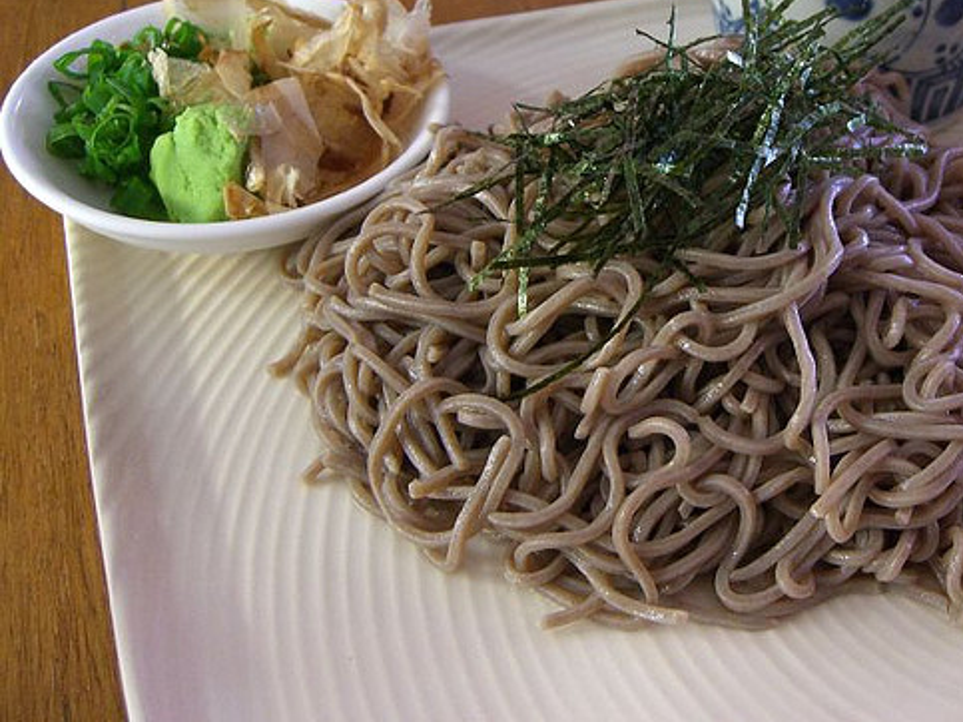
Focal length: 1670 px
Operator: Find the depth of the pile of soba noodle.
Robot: 33.9 cm
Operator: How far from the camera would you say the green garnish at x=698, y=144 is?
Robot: 34.3 cm
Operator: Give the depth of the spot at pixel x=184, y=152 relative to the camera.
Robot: 37.8 cm
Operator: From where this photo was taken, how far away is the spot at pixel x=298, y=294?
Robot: 37.4 cm
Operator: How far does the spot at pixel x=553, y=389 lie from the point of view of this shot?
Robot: 34.1 cm
